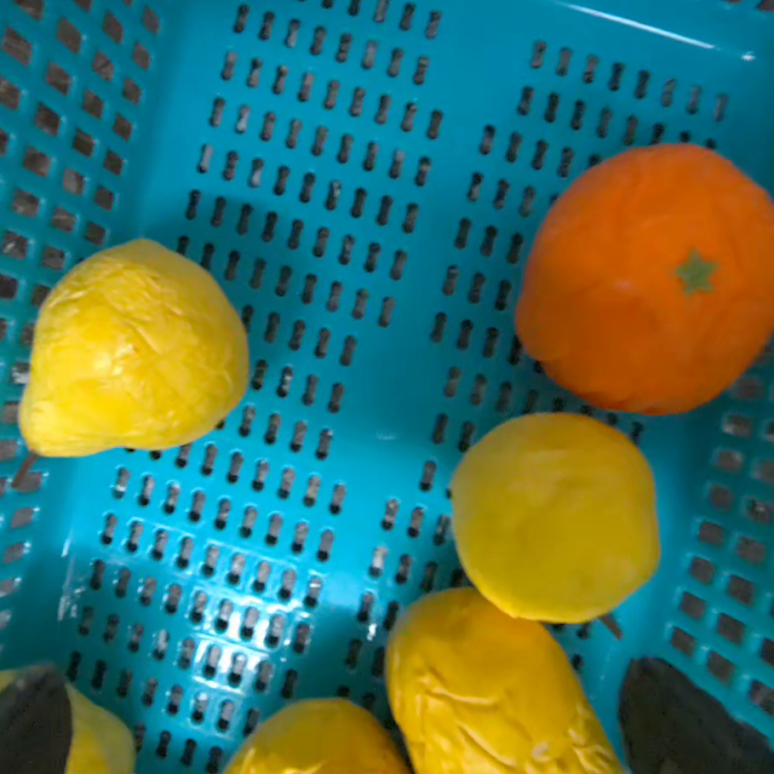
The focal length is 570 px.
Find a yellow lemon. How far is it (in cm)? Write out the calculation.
Location: (556, 532)
Opposite edges: (453, 522), (656, 513)
Size in pixels = √((656 - 453)² + (522 - 513)²) = 203 px
True size ≈ 5.0 cm
Distance from the camera = focal length · true size / size in pixels = 570 · 5.0 / 203 = 14.0 cm
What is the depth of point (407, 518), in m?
0.191
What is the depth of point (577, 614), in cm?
14.2
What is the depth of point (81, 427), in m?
0.150
